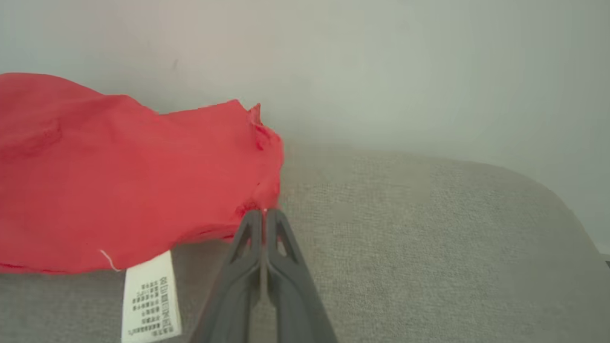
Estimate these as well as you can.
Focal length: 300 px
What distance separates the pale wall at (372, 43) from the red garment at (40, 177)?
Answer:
The Euclidean distance from the pale wall at (372, 43) to the red garment at (40, 177) measures 38.1 cm.
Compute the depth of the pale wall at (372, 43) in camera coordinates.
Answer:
From the viewpoint of this photo, the pale wall at (372, 43) is 39.4 cm away.
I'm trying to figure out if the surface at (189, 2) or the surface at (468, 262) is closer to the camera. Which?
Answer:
Between the surface at (468, 262) and the surface at (189, 2), the nearer to the camera turns out to be the surface at (468, 262).
